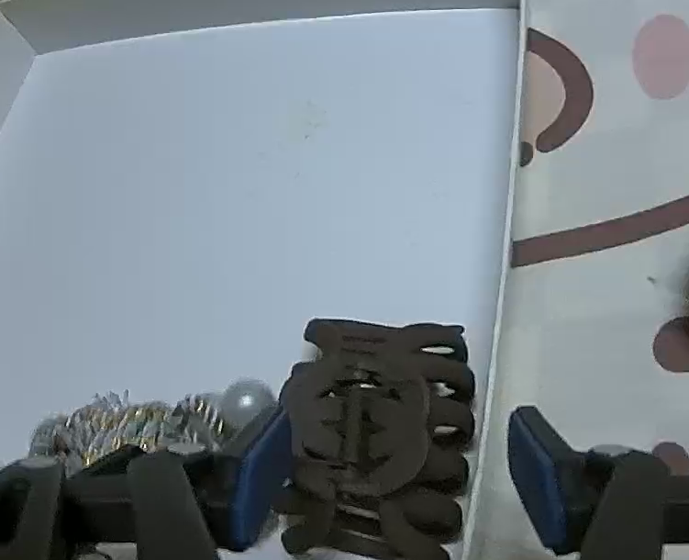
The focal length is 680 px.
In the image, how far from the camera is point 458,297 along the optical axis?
9.73 inches

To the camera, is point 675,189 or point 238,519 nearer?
point 238,519

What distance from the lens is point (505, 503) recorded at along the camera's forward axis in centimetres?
21.3

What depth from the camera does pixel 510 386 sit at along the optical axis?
228 mm

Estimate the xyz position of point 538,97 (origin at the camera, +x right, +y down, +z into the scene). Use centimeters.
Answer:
(8.0, -7.6, 27.0)

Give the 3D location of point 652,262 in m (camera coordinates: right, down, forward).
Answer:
(0.108, -0.006, 0.223)

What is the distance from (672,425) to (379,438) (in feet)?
0.315

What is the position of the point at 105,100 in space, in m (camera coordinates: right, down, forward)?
(-0.134, -0.097, 0.354)

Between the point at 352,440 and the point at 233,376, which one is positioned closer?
the point at 352,440

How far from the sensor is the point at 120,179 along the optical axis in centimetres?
32.5

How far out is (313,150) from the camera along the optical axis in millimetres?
294

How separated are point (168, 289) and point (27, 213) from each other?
11.5 cm

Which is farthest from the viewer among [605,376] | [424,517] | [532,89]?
[532,89]

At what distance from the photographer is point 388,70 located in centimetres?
30.0

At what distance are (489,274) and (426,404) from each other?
75mm

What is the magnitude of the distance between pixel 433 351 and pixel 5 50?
0.331m

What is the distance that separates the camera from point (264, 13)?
33.3 centimetres

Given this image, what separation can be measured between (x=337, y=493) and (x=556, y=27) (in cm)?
21.9

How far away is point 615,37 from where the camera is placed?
267mm

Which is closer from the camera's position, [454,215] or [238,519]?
[238,519]

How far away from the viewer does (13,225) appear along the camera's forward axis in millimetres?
340

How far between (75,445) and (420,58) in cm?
21.7

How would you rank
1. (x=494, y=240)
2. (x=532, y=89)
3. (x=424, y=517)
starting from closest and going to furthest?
1. (x=424, y=517)
2. (x=494, y=240)
3. (x=532, y=89)
